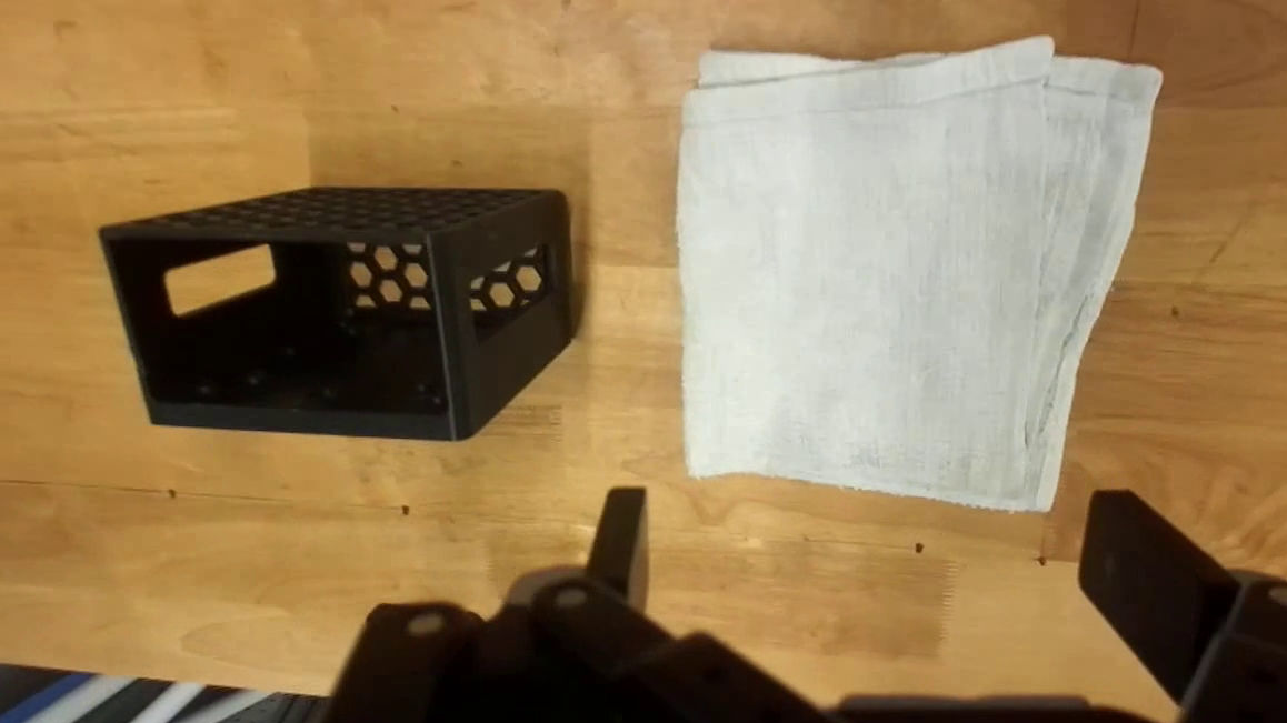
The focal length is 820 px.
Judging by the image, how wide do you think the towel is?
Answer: approx. 8 in
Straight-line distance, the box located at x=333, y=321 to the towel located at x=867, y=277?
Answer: approx. 11 in
